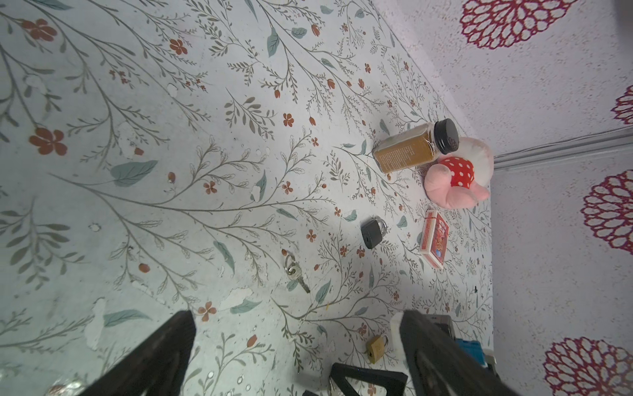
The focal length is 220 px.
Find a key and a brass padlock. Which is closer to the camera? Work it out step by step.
Key: pixel (295, 274), depth ≈ 25.0 cm
Brass padlock: pixel (376, 348), depth ≈ 29.8 cm
Comparison: 25.0 < 29.8
Closer: key
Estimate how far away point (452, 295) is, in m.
0.463
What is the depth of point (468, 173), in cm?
42.2
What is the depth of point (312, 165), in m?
0.287
